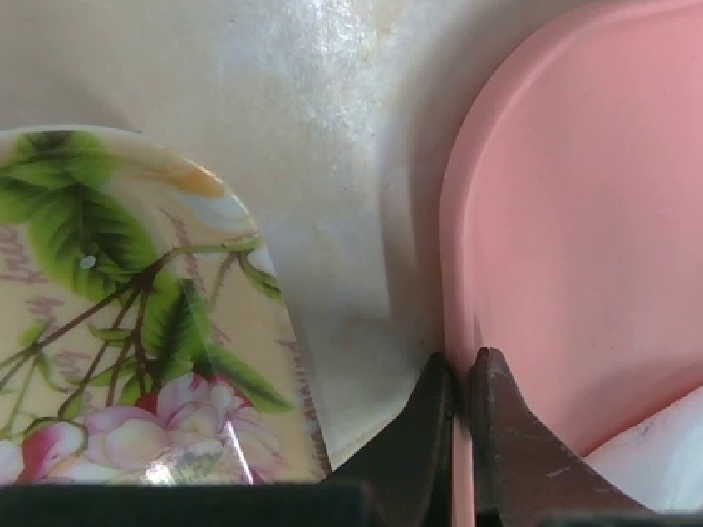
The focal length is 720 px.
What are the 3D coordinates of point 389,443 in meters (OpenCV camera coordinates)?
(0.005, 0.024, 0.095)

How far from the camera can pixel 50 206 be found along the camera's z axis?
0.327ft

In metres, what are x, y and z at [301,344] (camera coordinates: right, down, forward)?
(-0.008, 0.015, 0.133)

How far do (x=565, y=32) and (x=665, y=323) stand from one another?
3.75 inches

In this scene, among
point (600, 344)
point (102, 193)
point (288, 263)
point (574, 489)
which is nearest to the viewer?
point (574, 489)

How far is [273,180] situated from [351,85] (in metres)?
0.019

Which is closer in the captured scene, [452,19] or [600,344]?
[452,19]

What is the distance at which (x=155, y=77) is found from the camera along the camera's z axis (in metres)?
0.101

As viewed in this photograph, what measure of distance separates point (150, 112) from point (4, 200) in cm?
2.1

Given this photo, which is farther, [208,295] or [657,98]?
[657,98]

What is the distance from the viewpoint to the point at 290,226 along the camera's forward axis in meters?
0.121

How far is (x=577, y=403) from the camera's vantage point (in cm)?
17.7

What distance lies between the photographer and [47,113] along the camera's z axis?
0.098m

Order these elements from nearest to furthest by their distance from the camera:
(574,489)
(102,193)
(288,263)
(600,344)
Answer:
1. (574,489)
2. (102,193)
3. (288,263)
4. (600,344)

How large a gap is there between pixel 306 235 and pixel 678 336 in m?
0.121

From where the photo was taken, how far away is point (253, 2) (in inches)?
4.02

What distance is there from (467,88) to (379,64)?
1.8 centimetres

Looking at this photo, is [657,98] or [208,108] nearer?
[208,108]

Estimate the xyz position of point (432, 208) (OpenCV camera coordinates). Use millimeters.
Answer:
(15, -10, 132)

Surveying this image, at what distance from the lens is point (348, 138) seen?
4.64 inches

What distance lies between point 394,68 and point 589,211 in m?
0.058

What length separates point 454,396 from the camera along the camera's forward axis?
0.112 metres

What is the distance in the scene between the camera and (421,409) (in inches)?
4.24
